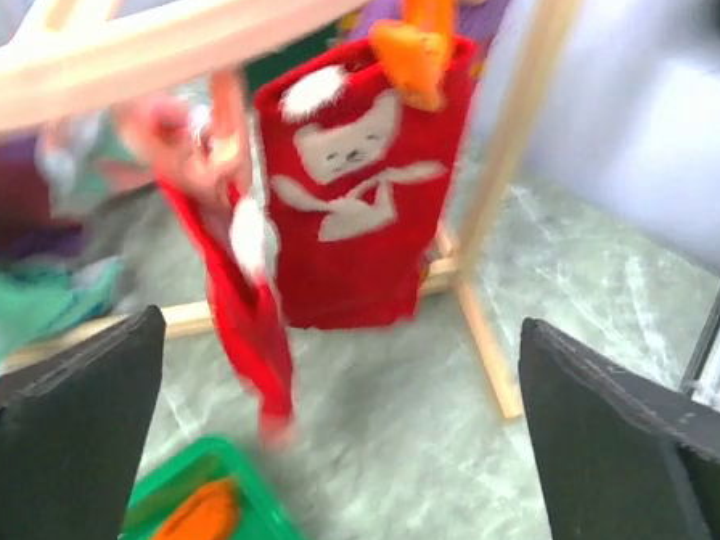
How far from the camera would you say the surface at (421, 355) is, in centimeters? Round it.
54 cm.
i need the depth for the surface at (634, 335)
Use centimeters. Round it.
57 cm.
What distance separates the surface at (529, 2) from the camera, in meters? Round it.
0.57 m.
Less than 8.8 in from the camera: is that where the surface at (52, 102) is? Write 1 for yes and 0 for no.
1
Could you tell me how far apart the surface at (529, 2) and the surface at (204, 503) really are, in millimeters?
502 mm.
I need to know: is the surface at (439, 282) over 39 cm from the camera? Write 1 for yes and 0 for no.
1
